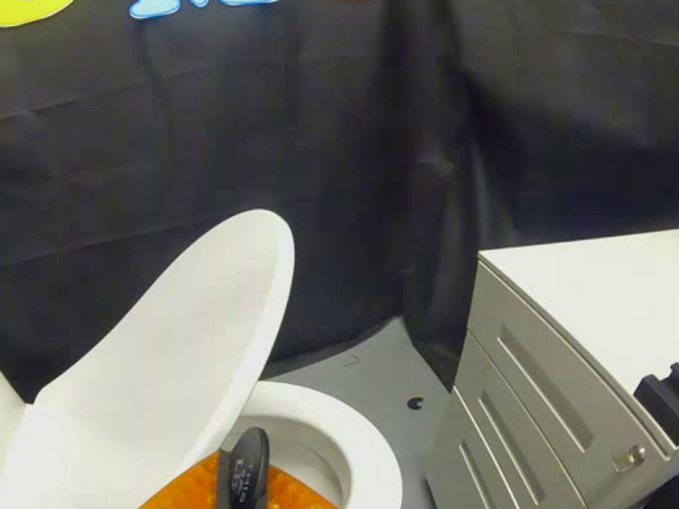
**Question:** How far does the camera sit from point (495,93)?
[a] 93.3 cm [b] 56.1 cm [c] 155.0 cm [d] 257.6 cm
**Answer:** a

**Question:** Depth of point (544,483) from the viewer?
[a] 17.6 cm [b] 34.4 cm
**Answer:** b

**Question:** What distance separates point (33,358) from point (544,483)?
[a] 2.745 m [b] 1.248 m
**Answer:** b

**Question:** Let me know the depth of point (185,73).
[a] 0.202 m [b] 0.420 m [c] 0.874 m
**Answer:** c

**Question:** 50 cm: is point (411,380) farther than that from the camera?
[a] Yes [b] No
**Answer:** a

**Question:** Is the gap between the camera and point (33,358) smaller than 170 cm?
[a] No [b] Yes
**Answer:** b

